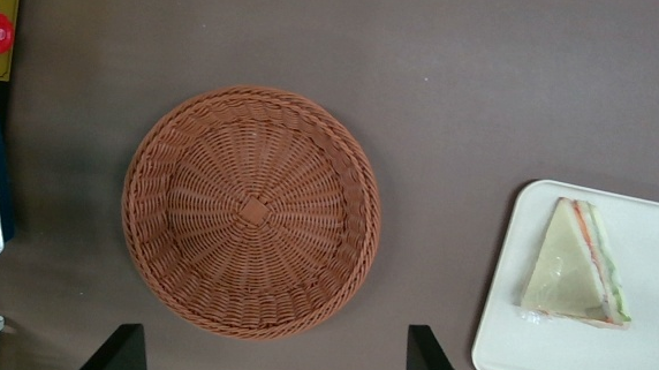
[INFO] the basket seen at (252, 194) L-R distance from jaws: 0.06 m to the left
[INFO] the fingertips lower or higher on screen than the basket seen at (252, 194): lower
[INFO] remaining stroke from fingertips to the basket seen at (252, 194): 0.38 m
